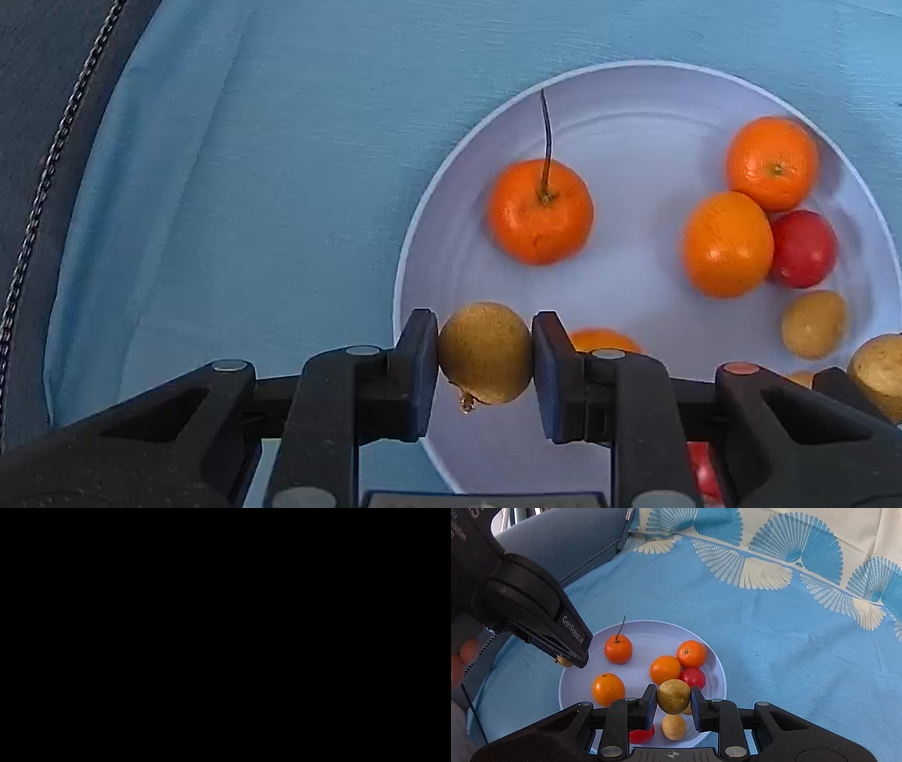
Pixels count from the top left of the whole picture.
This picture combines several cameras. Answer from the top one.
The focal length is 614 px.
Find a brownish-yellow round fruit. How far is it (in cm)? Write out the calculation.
Pixel: (484, 353)
Endpoints: (475, 302), (496, 404)
Span in the image = sqrt((496 - 475)^2 + (404 - 302)^2) = 104 px
True span: about 2.3 cm
Distance = focal length * true span / span in the image = 614 * 2.3 / 104 = 13.6 cm
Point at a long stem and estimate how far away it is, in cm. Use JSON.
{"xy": [550, 144], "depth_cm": 23.0}
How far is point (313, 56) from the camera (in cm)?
26.0
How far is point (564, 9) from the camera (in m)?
0.269
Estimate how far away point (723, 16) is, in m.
0.268
